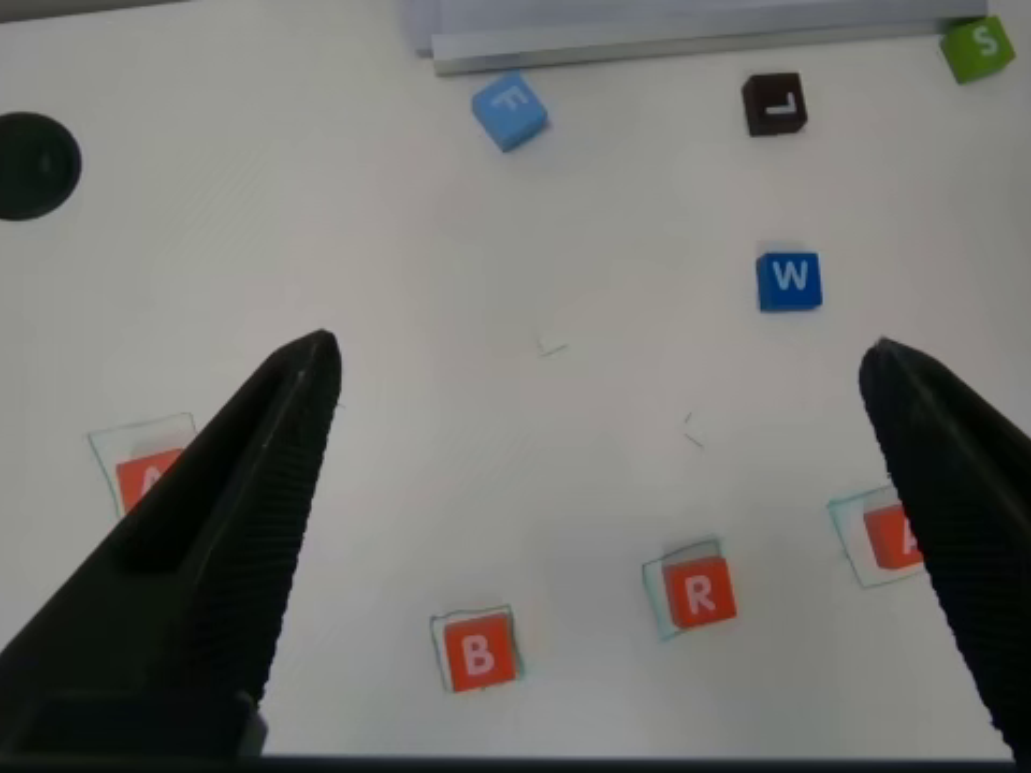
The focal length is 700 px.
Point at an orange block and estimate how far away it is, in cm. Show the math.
Location: (694, 578)
Opposite edges: (693, 560), (706, 623)
Apparent span = sqrt((706 - 693)**2 + (623 - 560)**2) = 64 px
Real span ~ 3.1 cm
Distance = focal length * real span / apparent span = 700 * 3.1 / 64 = 33.9 cm
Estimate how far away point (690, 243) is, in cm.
38.3
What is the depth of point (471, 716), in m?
0.334
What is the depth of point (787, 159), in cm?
39.8
